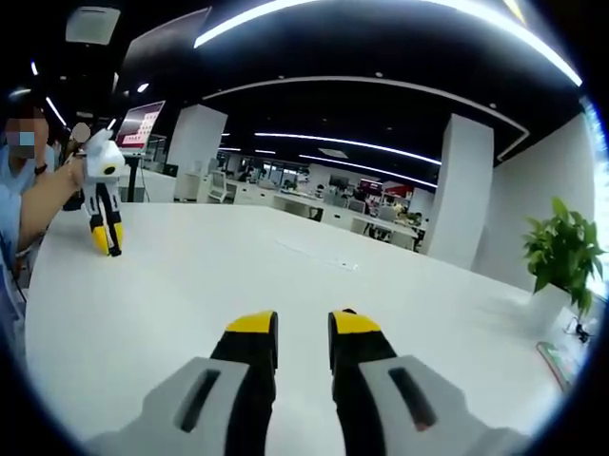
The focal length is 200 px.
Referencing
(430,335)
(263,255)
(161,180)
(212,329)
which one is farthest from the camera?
(161,180)

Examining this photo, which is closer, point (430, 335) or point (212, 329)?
point (212, 329)

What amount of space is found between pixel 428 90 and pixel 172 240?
266.1 cm

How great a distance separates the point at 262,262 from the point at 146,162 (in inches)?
226.75

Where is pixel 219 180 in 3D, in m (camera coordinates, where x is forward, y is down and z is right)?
(3.255, -0.797, -1.484)

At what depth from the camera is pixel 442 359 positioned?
0.169 meters

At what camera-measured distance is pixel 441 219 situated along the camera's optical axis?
76.41 inches

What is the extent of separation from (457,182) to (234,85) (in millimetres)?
3716

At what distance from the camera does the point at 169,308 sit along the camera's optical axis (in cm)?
17.4

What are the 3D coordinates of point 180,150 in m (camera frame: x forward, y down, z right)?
(3.732, -1.732, -2.820)

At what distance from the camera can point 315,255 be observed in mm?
514

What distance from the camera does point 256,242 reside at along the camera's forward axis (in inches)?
19.42

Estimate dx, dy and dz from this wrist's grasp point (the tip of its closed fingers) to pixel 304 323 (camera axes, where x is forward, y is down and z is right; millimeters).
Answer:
(98, 63, -10)

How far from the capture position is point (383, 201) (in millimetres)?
4108

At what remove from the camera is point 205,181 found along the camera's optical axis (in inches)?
134.67

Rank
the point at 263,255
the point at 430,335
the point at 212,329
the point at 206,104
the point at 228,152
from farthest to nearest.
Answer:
1. the point at 228,152
2. the point at 206,104
3. the point at 263,255
4. the point at 430,335
5. the point at 212,329

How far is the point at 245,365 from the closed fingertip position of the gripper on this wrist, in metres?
0.075

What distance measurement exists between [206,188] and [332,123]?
2.781m

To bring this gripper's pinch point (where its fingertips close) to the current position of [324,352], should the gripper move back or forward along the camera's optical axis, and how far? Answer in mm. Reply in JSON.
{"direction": "forward", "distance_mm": 51}

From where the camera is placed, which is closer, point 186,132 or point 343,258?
point 343,258

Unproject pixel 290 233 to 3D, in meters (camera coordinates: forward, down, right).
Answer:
(0.682, 0.023, -0.045)

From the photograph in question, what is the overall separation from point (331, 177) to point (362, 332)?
4556mm

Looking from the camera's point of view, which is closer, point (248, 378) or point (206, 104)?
point (248, 378)

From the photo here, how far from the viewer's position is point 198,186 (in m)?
3.842

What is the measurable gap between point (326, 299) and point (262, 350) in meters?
0.238

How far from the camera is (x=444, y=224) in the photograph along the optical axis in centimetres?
191.7

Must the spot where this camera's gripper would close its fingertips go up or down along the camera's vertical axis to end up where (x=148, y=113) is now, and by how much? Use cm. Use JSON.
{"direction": "up", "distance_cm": 53.4}
